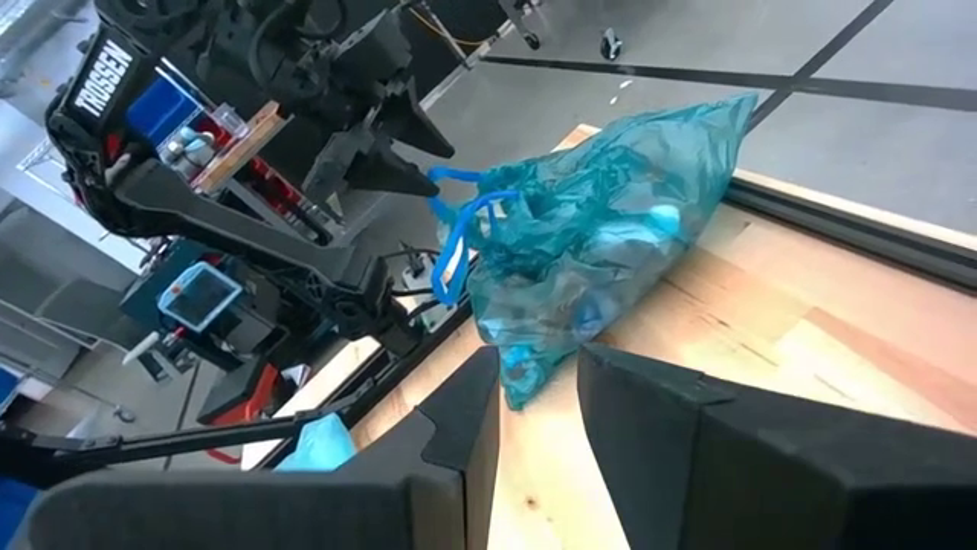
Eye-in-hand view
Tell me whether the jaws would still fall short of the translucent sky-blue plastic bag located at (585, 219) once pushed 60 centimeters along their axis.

no

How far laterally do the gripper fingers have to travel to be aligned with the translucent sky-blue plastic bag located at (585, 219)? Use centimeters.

7.8 centimeters to the right

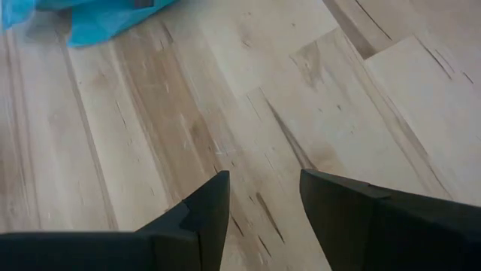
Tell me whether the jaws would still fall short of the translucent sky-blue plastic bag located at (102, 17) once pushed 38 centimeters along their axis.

no

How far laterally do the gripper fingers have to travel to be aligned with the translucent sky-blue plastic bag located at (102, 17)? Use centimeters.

14.6 centimeters to the left

